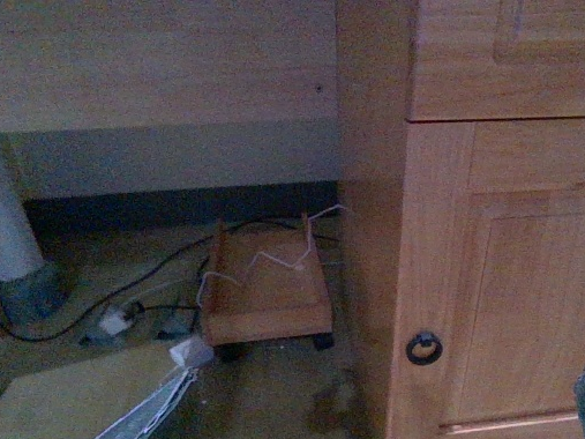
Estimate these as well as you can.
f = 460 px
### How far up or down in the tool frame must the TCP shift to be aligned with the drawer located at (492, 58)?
1.7 inches up.

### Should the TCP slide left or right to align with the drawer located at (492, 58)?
Right.

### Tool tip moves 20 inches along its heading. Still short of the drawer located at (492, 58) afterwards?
No.

